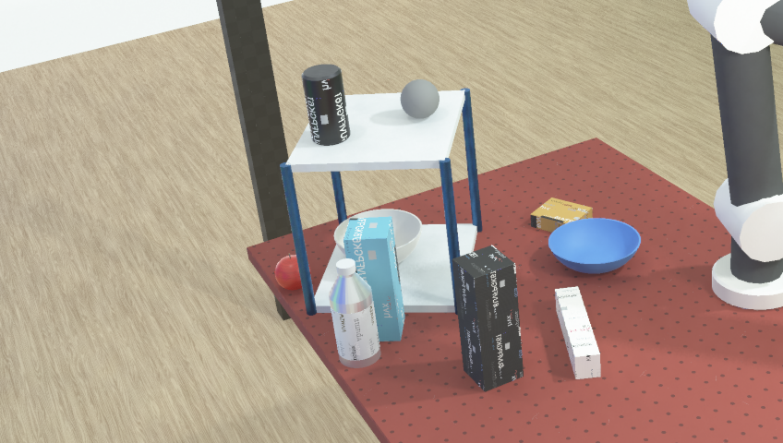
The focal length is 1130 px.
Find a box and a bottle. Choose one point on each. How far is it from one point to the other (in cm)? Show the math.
Box: pixel (577, 333), depth: about 175.8 cm
Bottle: pixel (354, 317), depth: about 177.4 cm
Difference in the image plane: about 34.7 cm
Depth difference = 177.4 - 175.8 = 1.6 cm
Straight-line distance = sqrt(difference in the image plane^2 + depth difference^2) = sqrt(34.7^2 + 1.6^2) = 34.7 cm
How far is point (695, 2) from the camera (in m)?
1.66
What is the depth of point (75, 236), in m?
4.21
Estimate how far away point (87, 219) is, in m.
4.33
